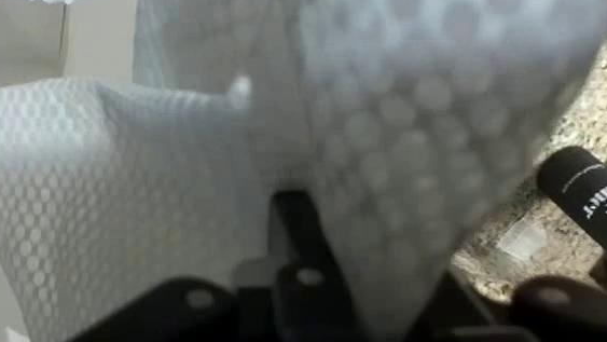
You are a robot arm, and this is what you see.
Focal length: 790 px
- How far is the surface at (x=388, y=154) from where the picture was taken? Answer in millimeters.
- 128 mm
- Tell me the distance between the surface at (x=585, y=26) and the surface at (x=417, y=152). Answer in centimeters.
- 2.9 cm
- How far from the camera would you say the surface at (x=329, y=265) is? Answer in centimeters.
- 13.3 cm
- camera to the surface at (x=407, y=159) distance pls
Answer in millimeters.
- 127 mm
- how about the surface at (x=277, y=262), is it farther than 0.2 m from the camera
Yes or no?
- no
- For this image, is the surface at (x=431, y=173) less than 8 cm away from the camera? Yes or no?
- no
